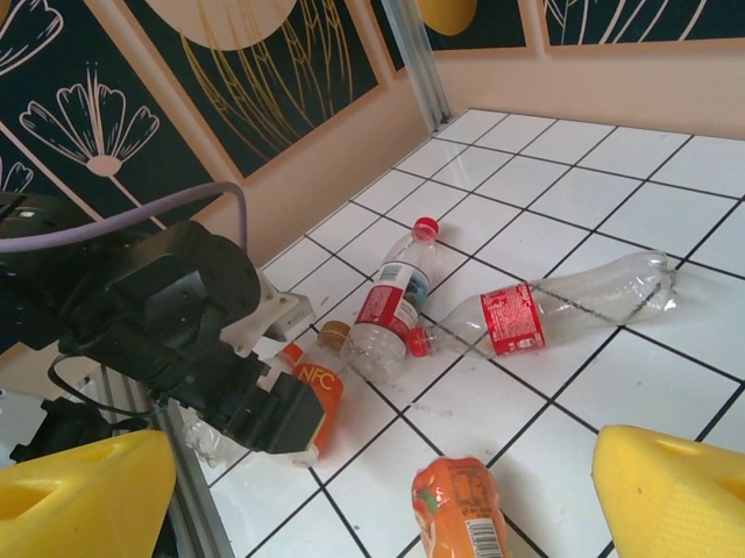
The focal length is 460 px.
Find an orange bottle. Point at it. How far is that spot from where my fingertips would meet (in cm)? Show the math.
Where the fingertips would meet: at (382, 453), depth: about 9.3 cm
Orange bottle: at (454, 493), depth: about 31.4 cm
Ahead = object depth - fingertip depth = 31.4 - 9.3 = 22.1 cm
Right of the fingertips: about 5.5 cm
Down from the fingertips: about 11.0 cm
Straight-line distance = sqrt(ahead^2 + right^2 + down^2) = sqrt(22.1^2 + 5.5^2 + 11.0^2) = 25.3 cm
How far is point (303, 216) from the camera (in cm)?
85.2
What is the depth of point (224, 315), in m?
0.282
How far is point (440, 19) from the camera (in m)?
0.776
